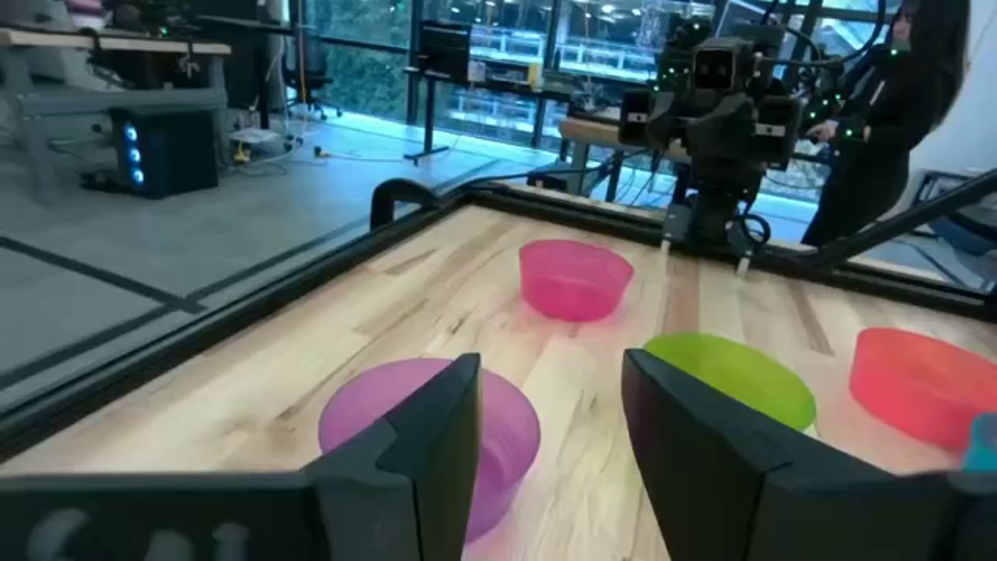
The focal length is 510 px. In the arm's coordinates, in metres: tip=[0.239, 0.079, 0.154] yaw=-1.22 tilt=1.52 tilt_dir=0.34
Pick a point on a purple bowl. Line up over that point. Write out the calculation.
Purple bowl: at (508, 440)
Spot straight below the gripper: below the image
Gap right in the image ≈ 0.013 m
Gap up in the image ≈ 0.153 m
Image right, in the arm's axes = (cos(yaw), sin(yaw)) = (cos(-1.22), sin(-1.22)) = (0.344, -0.939)
Image up, in the arm's axes = (-sin(yaw), cos(yaw)) = (0.939, 0.344)
Move = gap right × image right + gap up × image up = 0.013 × (0.344, -0.939) + 0.153 × (0.939, 0.344) = (0.148, 0.040) m
Target = tip + move = (0.239, 0.079) + (0.148, 0.040) = (0.387, 0.119) m
Distance to move = √(0.148² + 0.040²) = 0.153 m
Lined up already (within 0.02 m)? 0.153 ≥ 0.02, so no
